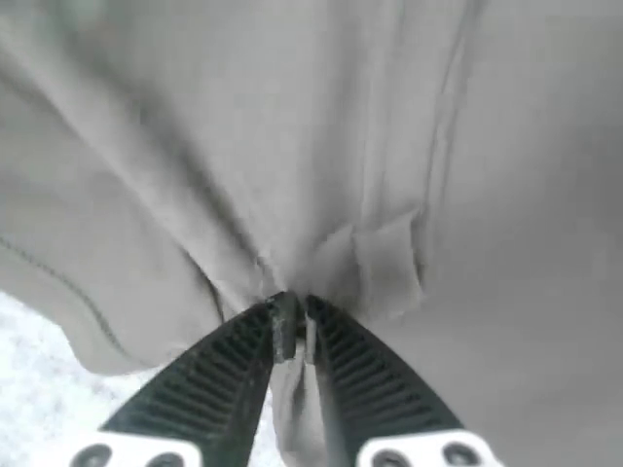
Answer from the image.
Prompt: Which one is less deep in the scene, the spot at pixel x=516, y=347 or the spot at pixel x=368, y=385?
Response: The spot at pixel x=368, y=385.

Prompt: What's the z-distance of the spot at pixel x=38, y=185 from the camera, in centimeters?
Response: 12.6cm.

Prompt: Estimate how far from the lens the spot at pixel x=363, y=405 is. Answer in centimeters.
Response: 8.8cm.

